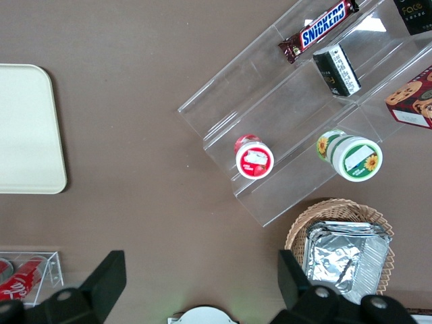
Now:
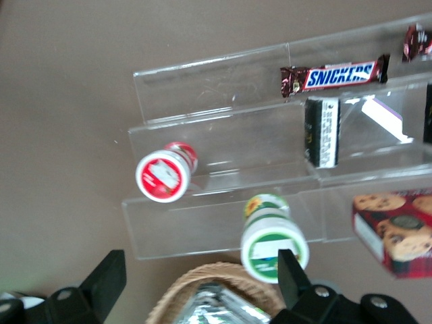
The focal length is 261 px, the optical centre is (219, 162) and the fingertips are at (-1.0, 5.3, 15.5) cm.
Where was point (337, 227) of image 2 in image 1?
[383, 128]
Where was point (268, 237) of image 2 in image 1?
[350, 152]
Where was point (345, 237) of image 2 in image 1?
[393, 130]
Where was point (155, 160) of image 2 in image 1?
[245, 152]
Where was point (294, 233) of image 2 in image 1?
[364, 140]
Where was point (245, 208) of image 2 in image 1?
[318, 149]
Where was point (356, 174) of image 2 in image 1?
[378, 84]
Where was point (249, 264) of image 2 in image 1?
[347, 175]
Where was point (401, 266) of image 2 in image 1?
out of view
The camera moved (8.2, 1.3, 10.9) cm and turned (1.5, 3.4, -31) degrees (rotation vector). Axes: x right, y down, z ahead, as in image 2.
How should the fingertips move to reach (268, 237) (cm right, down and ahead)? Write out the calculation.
In image 1: (350, 152)
Lens distortion: small
Corrected for the turn = (350, 152) rotated by (-1.5, -3.4, 31) degrees = (317, 222)
Shift in x = 317 - 268 = 49 px
Pixels from centre = 317 - 219 = 98 px
Depth = (focal length * move right - pixels from centre * move ahead) / shift = (261 * 8.2 - 98 * 10.9) / 49 = (2140.2 - 1068.2) / 49 = 1072 / 49 = 21.9 cm
Right of the camera = (x - centre x) * depth / focal length = (268 - 219) * 21.9 / 261 = 4.1 cm
Down from the camera = (y - centre y) * depth / focal length = (237 - 162) * 21.9 / 261 = 6.3 cm
Offset = (right, down, depth) - fingertips = (4.1, 6.3, 21.9) - (-1.0, 5.3, 15.5) = (5.1, 1.0, 6.4) cm
Would closing now pinch that exact spot? no
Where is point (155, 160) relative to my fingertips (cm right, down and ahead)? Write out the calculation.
In image 1: (245, 152)
Lens distortion: small
Corrected for the turn = (245, 152) rotated by (-1.5, -3.4, 31) degrees = (230, 169)
Shift in x = 230 - 155 = 75 px
Pixels from centre = 230 - 219 = 11 px
Depth = (focal length * move right - pixels from centre * move ahead) / shift = (261 * 8.2 - 11 * 10.9) / 75 = (2140.2 - 119.9) / 75 = 2020.3 / 75 = 26.9 cm
Right of the camera = (x - centre x) * depth / focal length = (155 - 219) * 26.9 / 261 = -6.6 cm
Down from the camera = (y - centre y) * depth / focal length = (160 - 162) * 26.9 / 261 = -0.2 cm
Offset = (right, down, depth) - fingertips = (-6.6, -0.2, 26.9) - (-1.0, 5.3, 15.5) = (-5.6, -5.5, 11.4) cm
Would closing now pinch that exact spot? no
